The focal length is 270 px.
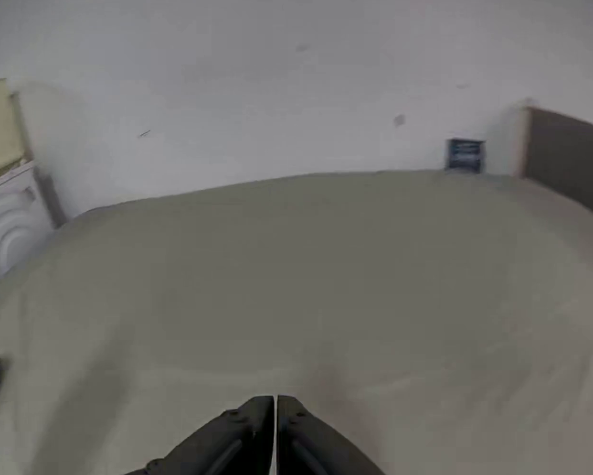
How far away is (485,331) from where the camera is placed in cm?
28.1

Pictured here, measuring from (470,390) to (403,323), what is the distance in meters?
0.118

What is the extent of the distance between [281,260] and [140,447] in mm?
351

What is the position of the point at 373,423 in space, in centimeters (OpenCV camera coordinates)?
(7.6, 16.7, 20.4)

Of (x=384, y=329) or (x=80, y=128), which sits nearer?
(x=384, y=329)

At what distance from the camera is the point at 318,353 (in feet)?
0.929

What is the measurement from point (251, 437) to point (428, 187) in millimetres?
834

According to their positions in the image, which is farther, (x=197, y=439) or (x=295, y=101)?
(x=295, y=101)

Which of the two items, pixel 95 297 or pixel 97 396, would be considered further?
pixel 95 297

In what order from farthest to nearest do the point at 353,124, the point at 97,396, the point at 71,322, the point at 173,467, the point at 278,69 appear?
the point at 353,124 → the point at 278,69 → the point at 71,322 → the point at 97,396 → the point at 173,467

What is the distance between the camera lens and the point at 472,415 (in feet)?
0.634

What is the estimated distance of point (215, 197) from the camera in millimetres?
865

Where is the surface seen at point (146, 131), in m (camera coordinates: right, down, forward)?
(-0.583, -0.448, 0.934)

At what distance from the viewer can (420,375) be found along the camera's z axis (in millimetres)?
243

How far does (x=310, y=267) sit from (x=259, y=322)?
138 mm

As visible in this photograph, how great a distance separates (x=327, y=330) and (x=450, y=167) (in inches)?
39.65

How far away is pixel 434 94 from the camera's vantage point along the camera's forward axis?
0.883m

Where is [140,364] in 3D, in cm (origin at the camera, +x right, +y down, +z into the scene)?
(-19.3, 15.2, 27.2)

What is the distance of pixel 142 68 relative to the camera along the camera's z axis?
0.815 metres

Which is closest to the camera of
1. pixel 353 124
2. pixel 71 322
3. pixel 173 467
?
pixel 173 467

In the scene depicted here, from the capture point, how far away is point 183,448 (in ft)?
0.167

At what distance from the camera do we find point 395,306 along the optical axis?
34.1cm

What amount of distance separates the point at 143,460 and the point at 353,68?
3.690 feet
